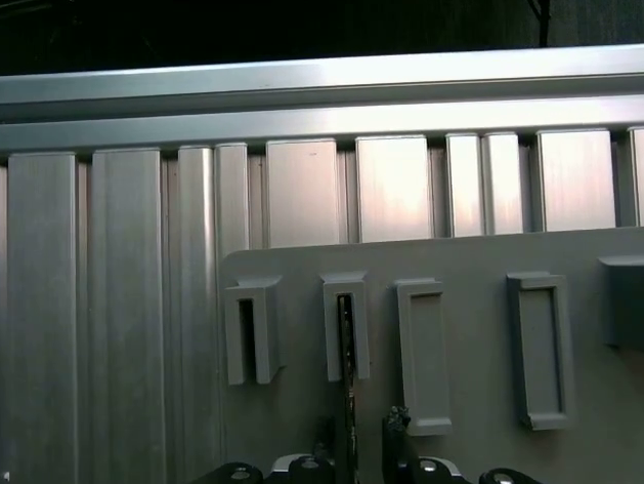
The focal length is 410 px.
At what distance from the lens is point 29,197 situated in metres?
0.178

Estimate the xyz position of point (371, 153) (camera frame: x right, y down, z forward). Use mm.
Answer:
(21, -38, 177)

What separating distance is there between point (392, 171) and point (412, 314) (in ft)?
0.201

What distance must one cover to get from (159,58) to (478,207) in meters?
1.044

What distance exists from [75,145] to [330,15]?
3.204 ft

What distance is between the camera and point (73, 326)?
0.576ft

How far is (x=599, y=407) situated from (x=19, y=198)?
266 millimetres

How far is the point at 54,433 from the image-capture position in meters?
0.174

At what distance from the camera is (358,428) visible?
167mm

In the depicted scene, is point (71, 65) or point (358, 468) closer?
point (358, 468)

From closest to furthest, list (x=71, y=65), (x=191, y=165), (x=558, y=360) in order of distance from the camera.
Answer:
(x=558, y=360), (x=191, y=165), (x=71, y=65)

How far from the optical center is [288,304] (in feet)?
0.552

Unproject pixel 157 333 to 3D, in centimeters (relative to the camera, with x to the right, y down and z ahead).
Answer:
(-7.2, 4.0, 17.5)

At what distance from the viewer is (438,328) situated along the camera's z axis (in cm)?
16.1

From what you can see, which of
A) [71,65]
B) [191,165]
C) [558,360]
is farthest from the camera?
[71,65]

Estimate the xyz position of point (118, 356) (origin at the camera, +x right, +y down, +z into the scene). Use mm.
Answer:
(-89, 50, 175)

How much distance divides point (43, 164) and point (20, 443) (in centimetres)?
12.3

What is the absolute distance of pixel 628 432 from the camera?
0.547 ft

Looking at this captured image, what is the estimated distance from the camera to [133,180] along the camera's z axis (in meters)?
0.178

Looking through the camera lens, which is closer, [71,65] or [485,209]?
[485,209]

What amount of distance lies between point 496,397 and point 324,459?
8.6 centimetres

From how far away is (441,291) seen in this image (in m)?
0.158
